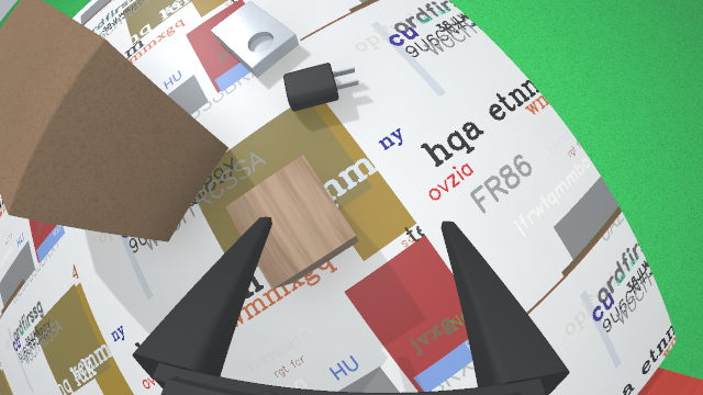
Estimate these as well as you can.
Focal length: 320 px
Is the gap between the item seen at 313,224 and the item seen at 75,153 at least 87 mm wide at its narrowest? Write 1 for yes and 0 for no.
0
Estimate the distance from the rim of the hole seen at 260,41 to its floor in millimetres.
7 mm
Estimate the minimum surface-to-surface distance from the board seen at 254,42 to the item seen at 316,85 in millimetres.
28 mm
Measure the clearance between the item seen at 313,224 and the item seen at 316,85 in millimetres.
58 mm
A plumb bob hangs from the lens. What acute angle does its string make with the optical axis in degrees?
11°
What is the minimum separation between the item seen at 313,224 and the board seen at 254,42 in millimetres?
111 mm
